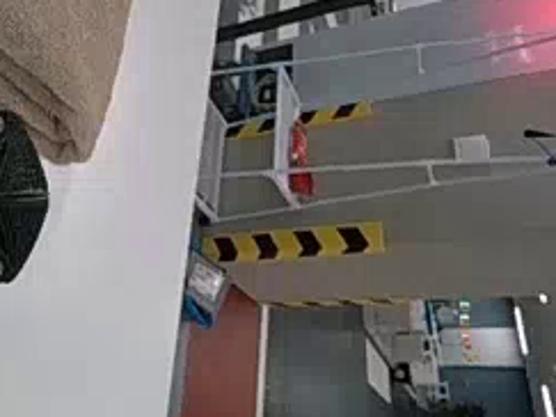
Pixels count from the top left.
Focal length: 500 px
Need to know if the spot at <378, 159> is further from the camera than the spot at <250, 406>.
nope
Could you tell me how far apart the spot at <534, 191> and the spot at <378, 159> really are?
0.58 metres
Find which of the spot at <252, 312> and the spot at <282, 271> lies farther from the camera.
the spot at <252, 312>
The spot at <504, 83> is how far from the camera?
2.14 metres
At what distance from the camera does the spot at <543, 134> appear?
1.90 metres
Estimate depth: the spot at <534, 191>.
1.92 metres
